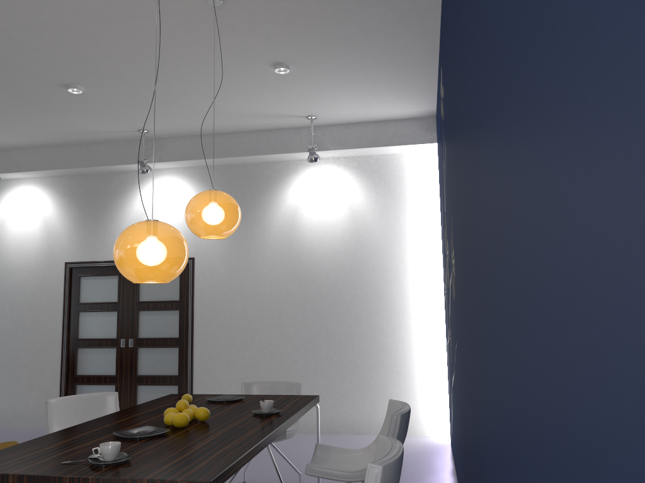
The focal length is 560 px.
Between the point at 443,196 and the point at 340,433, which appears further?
the point at 340,433

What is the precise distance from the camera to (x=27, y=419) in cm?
700

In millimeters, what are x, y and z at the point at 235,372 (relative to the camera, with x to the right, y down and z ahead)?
(-1020, 1547, 6580)

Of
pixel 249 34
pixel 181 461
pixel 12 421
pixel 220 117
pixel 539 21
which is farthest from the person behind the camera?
pixel 12 421

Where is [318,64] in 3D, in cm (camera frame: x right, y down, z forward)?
(-4, -154, 484)

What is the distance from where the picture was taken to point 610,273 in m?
0.58

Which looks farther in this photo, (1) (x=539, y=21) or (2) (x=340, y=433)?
(2) (x=340, y=433)

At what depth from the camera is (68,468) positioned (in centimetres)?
216

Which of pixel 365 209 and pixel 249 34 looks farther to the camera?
pixel 365 209

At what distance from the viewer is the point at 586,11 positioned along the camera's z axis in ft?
2.05

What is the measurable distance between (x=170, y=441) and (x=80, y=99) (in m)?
4.12

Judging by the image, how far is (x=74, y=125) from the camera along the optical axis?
247 inches

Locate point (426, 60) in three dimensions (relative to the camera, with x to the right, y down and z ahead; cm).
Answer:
(90, -156, 480)

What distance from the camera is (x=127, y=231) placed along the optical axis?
105 inches

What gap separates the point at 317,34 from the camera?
431 centimetres

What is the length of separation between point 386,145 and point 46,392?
17.0 feet

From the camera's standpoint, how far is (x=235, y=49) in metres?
4.54

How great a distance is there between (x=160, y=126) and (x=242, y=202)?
1299 mm

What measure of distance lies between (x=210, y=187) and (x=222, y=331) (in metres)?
1.78

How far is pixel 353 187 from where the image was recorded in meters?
6.59

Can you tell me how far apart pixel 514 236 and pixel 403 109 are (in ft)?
16.5

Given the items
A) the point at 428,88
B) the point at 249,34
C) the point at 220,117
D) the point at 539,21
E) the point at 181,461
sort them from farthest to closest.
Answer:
the point at 220,117
the point at 428,88
the point at 249,34
the point at 181,461
the point at 539,21

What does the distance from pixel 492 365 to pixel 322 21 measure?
3196 millimetres
